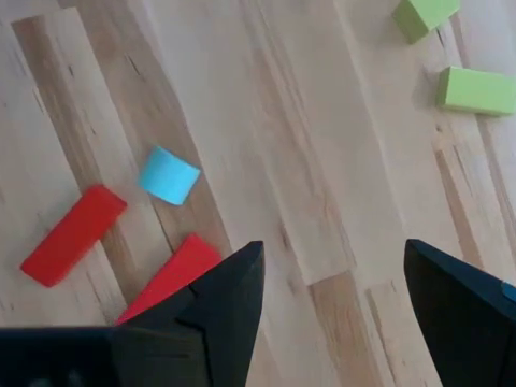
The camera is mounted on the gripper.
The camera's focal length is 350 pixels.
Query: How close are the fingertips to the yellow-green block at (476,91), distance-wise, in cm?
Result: It measures 22.7 cm.
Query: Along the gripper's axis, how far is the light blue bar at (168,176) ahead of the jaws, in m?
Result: The light blue bar at (168,176): 0.136 m.
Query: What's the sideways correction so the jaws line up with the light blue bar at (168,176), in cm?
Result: 10.7 cm left, approximately.
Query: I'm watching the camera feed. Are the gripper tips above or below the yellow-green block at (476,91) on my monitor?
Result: In the photo, the gripper tips are below the yellow-green block at (476,91).
